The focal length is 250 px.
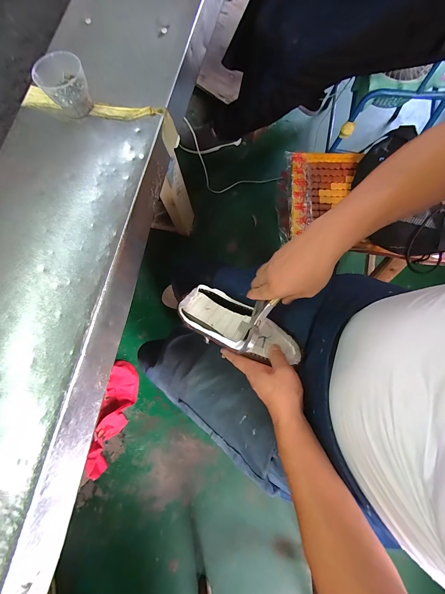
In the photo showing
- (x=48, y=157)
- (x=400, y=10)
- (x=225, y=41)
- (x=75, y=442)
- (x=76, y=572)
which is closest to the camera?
(x=75, y=442)

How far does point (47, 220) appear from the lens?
34.2 cm

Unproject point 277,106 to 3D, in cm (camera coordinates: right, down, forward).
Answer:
(17.5, -60.6, 80.0)

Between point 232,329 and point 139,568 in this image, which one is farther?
point 139,568

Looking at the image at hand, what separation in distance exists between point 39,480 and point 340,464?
1.184 feet

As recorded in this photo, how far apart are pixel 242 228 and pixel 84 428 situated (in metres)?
0.892

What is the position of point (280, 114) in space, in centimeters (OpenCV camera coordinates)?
(19.3, -60.2, 83.1)

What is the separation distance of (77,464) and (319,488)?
291 millimetres

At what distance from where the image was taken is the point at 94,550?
2.634 feet

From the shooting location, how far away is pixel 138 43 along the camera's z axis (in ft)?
1.324

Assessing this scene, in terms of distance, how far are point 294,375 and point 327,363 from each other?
49 millimetres

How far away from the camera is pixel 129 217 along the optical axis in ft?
1.102

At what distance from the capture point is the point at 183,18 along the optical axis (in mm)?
403

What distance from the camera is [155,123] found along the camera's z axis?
360 mm

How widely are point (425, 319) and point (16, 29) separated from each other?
0.814 m

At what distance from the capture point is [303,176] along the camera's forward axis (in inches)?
23.33

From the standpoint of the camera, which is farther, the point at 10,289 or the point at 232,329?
the point at 232,329

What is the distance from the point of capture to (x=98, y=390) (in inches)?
12.74

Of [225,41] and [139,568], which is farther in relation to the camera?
[225,41]

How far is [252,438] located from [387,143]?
0.653 meters

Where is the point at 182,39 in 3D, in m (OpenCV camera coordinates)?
(-0.062, -0.395, 0.385)

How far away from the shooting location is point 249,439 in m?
0.404

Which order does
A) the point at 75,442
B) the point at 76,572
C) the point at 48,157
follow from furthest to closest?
the point at 76,572, the point at 48,157, the point at 75,442
